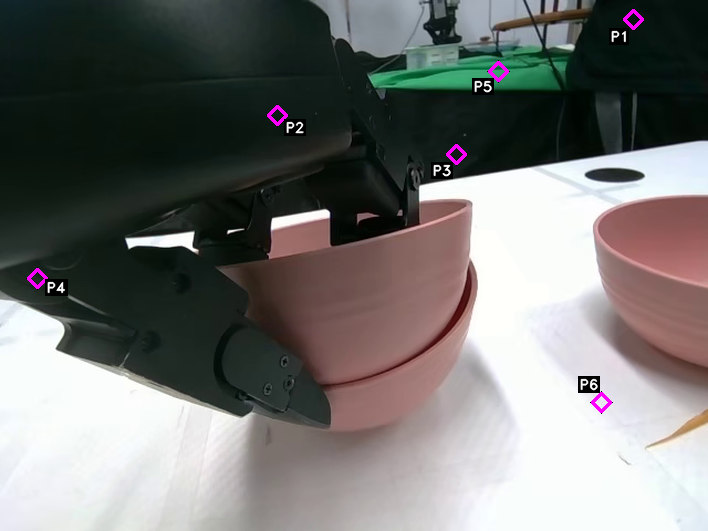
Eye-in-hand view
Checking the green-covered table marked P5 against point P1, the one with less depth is point P1.
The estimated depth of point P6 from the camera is 7.8 inches.
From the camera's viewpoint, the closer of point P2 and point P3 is point P2.
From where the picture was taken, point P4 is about 2.6 inches away.
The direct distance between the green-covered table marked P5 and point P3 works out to 6.9 inches.
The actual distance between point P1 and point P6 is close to 29.8 inches.
